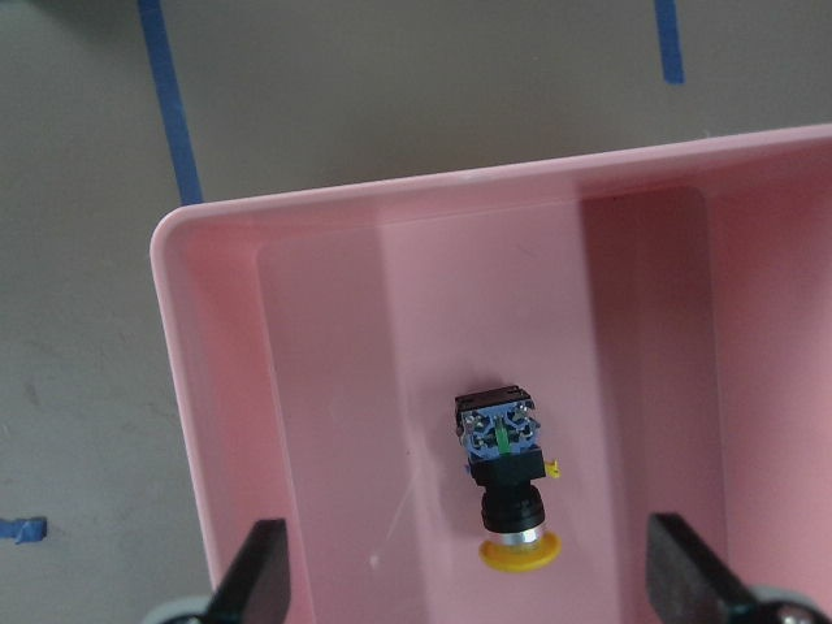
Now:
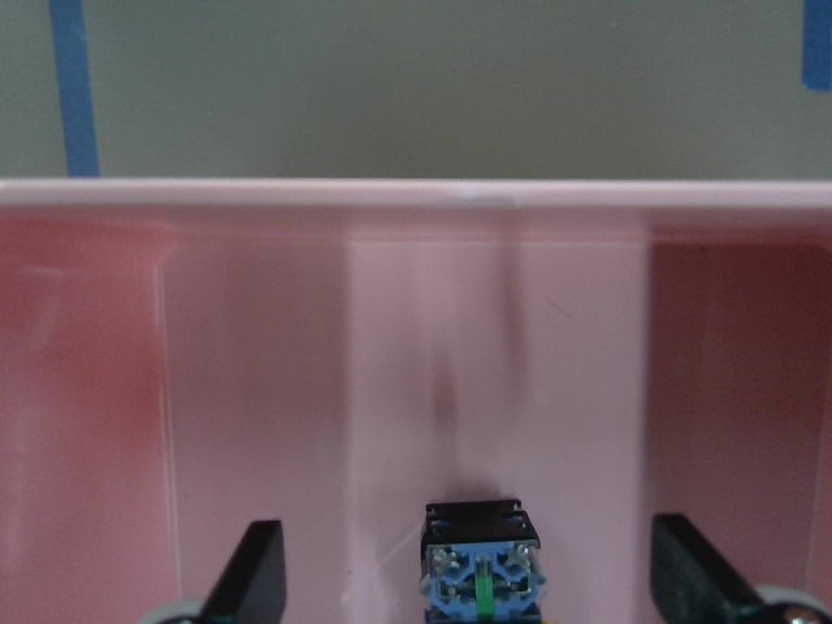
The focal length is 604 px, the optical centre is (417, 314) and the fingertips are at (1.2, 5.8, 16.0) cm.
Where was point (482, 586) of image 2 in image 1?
[500, 435]
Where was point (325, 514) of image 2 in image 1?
[387, 415]
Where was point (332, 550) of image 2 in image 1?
[395, 439]
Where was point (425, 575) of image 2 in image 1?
[462, 433]
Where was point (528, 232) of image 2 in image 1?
[497, 202]
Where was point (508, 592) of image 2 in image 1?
[518, 436]
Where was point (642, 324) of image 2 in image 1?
[582, 255]
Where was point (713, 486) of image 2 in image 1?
[645, 362]
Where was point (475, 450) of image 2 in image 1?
[482, 356]
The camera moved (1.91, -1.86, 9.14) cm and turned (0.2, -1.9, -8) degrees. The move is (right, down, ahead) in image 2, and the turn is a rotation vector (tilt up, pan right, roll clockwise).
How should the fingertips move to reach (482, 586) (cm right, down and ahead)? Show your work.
In image 1: (500, 435)
Lens distortion: small
Without the rotation = (500, 435) rotated by (-0.2, 1.9, 8) degrees = (503, 450)
Disparity in y = 450 - 586 = -136 px
Pixels from centre = 450 - 314 = 136 px
Depth = (focal length * move down - pixels from centre * move ahead) / disparity = (604 * (-1.86) - 136 * 9.14) / (-136) = (-1123.44 - 1243.04) / (-136) = -2366.48 / (-136) = 17.4 cm
Right of the camera = (x - centre x) * depth / focal length = (482 - 417) * 17.4 / 604 = 1.9 cm
Down from the camera = (y - centre y) * depth / focal length = (586 - 314) * 17.4 / 604 = 7.8 cm
Offset = (right, down, depth) - fingertips = (1.9, 7.8, 17.4) - (1.2, 5.8, 16.0) = (0.7, 2.0, 1.4) cm
Is that point where the fingertips would close? no
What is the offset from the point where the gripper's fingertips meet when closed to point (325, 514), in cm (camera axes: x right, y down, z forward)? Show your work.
In image 1: (387, 415)
Lens distortion: small
Without the rotation = (387, 415) rotated by (-0.2, 1.9, 8) degrees = (393, 413)
Disparity in y = 413 - 514 = -101 px
Pixels from centre = 413 - 314 = 99 px
Depth = (focal length * move down - pixels from centre * move ahead) / disparity = (604 * (-1.86) - 99 * 9.14) / (-101) = (-1123.44 - 904.86) / (-101) = -2028.3 / (-101) = 20.1 cm
Right of the camera = (x - centre x) * depth / focal length = (325 - 417) * 20.1 / 604 = -3.1 cm
Down from the camera = (y - centre y) * depth / focal length = (514 - 314) * 20.1 / 604 = 6.7 cm
Offset = (right, down, depth) - fingertips = (-3.1, 6.7, 20.1) - (1.2, 5.8, 16.0) = (-4.3, 0.9, 4.1) cm
Is that point where the fingertips would close? no
